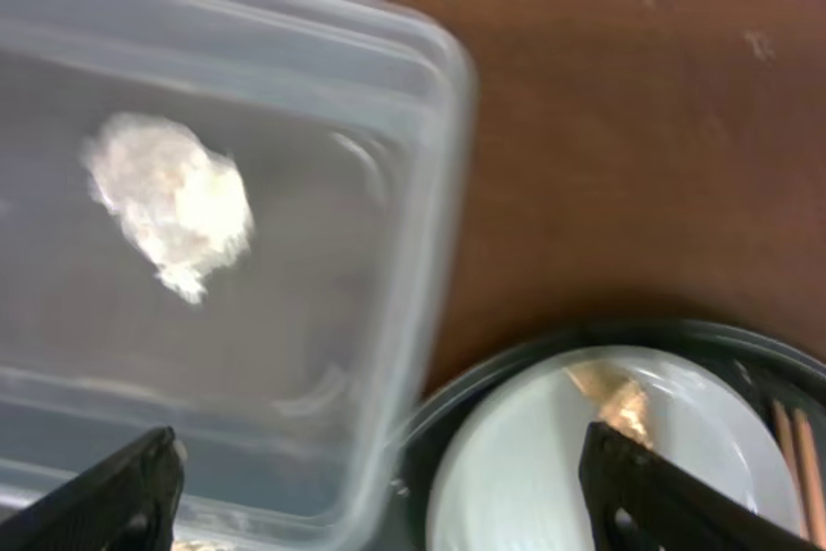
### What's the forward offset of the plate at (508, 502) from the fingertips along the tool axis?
Looks like 115 mm.

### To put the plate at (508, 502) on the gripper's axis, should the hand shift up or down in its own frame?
It's down in the gripper's frame.

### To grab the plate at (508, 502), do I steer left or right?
Hmm, right.

